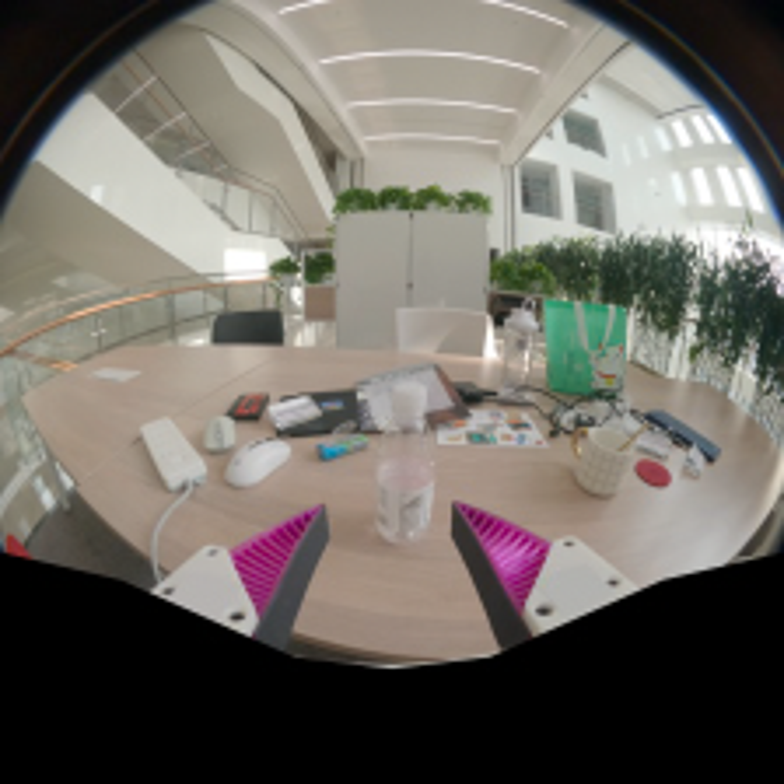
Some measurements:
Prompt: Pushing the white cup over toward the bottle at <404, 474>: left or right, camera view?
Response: left

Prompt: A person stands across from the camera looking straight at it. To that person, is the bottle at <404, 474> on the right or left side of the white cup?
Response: right

